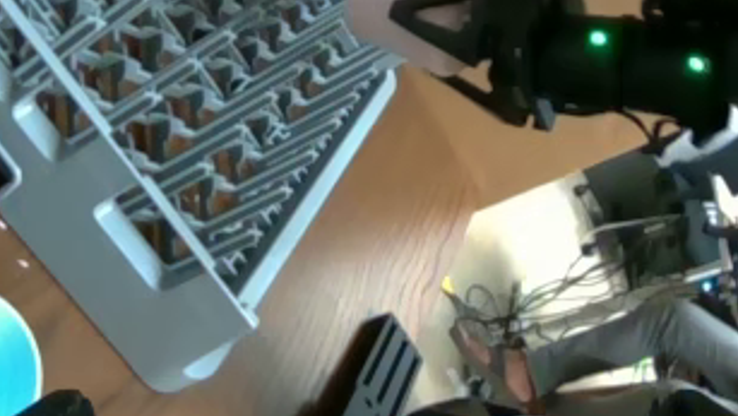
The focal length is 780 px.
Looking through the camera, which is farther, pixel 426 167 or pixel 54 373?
pixel 426 167

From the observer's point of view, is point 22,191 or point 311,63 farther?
point 311,63

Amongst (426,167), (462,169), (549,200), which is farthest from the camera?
(549,200)

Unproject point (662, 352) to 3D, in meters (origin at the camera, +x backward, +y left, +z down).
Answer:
(-2.110, -0.787, 0.384)

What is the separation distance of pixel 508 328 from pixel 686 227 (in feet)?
3.275

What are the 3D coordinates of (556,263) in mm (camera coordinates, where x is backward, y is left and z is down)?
(-3149, -753, 217)

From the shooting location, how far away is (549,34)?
473 millimetres

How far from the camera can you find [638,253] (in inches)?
122.47

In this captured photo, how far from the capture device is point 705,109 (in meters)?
0.434

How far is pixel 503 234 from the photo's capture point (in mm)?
2845

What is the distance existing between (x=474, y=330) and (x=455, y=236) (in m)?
1.482

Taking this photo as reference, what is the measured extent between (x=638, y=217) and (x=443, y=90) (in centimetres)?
239.4

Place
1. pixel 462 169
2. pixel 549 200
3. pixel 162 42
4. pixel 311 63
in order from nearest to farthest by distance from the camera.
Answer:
pixel 162 42 < pixel 311 63 < pixel 462 169 < pixel 549 200

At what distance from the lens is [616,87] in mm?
457

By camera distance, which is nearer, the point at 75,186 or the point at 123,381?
the point at 75,186

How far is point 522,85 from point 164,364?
281 mm

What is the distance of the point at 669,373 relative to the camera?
6.964 ft

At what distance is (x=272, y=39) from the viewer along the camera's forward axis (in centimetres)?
71.9

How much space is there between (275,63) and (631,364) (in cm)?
176.6

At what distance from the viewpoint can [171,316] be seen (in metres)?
0.471

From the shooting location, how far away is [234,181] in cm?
62.1

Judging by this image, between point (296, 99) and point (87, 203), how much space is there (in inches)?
11.85

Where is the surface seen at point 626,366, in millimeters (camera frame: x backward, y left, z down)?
(-2174, -709, 434)
